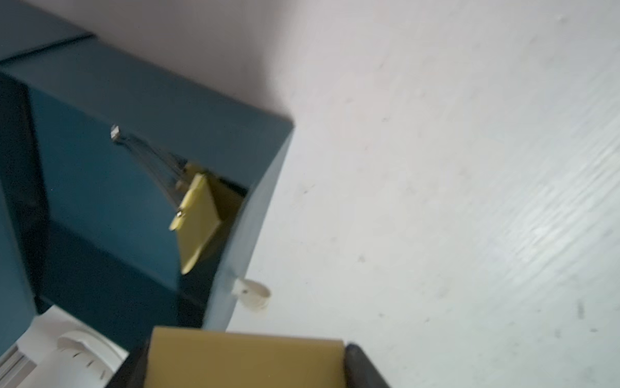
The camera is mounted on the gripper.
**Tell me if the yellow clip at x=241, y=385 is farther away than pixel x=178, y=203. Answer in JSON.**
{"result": false}

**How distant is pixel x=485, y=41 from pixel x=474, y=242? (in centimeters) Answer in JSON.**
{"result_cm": 8.8}

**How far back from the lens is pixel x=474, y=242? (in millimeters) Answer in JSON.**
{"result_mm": 187}

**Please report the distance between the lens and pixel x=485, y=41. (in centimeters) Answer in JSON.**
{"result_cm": 14.0}

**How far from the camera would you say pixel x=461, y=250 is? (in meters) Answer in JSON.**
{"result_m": 0.192}

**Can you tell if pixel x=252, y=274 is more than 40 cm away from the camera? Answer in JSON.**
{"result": false}

